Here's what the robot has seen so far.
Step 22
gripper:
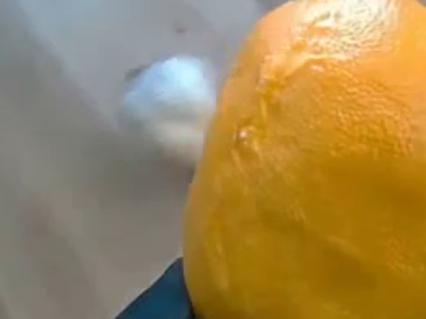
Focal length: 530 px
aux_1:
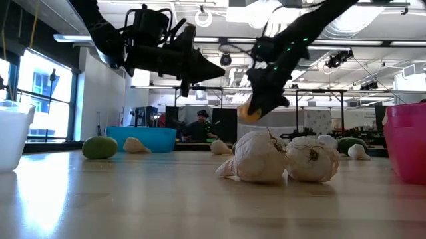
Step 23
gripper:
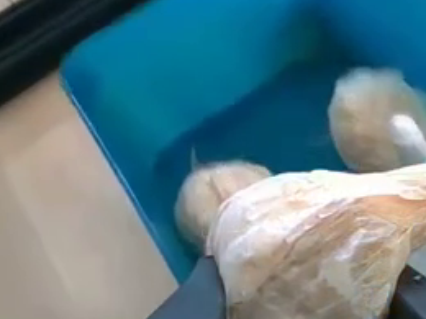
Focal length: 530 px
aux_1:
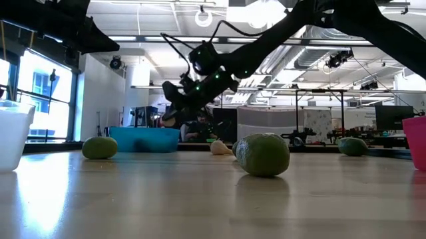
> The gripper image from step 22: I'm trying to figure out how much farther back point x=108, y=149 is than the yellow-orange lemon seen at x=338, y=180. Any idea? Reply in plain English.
by 17.6 cm
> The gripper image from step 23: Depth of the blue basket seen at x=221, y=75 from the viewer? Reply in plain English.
Around 27.1 cm.
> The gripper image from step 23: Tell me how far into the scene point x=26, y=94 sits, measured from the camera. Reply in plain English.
35.8 cm from the camera.
